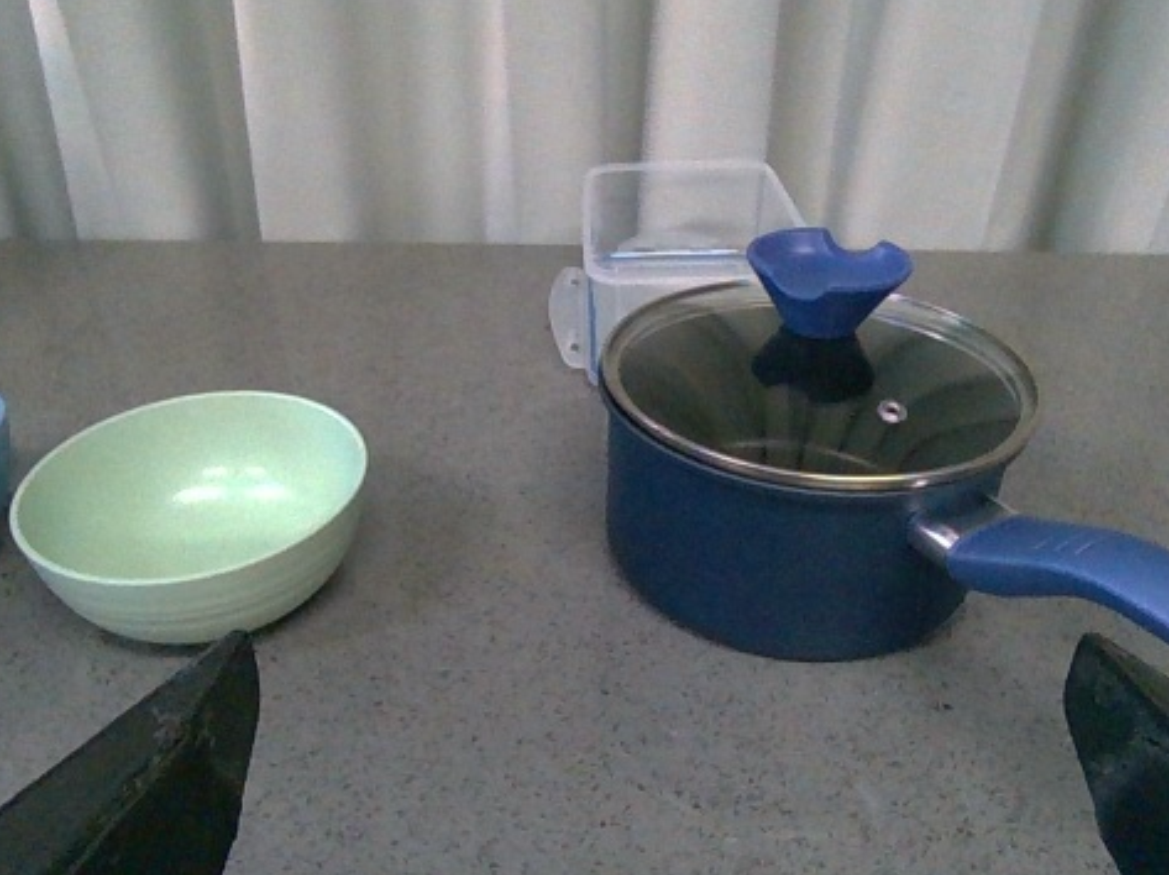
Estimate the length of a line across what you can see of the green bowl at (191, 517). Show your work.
Real size: about 12.4 cm
Edges: (31, 559), (362, 476)
Size in pixels = sqrt((362 - 31)^2 + (559 - 476)^2) = 341 px
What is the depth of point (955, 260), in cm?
72.8
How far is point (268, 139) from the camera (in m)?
0.73
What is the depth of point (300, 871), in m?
0.30
